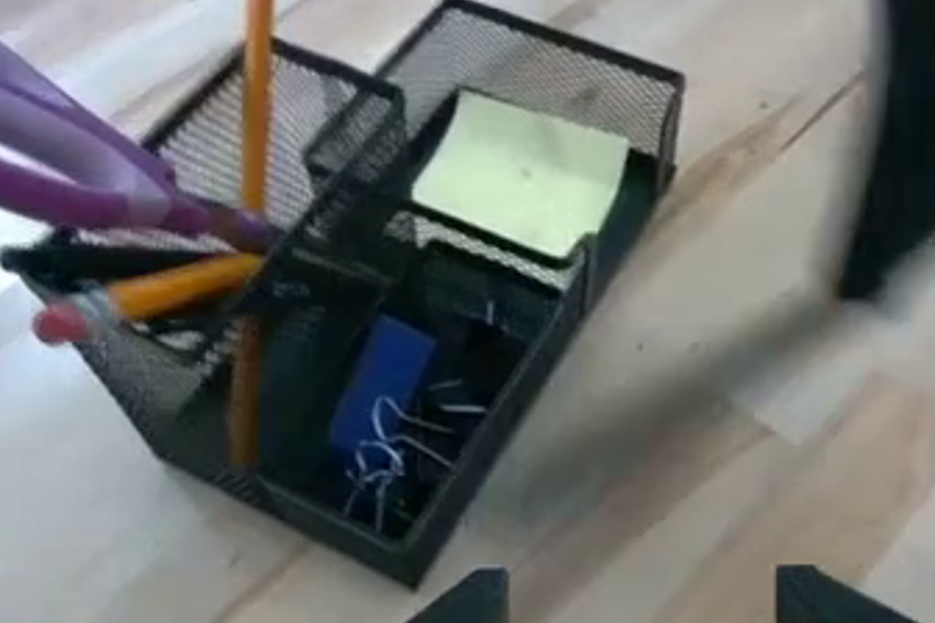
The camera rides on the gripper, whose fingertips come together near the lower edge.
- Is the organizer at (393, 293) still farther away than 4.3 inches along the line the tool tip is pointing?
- yes
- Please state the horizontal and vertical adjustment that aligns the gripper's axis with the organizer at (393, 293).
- left: 2.6 inches, up: 0.1 inches
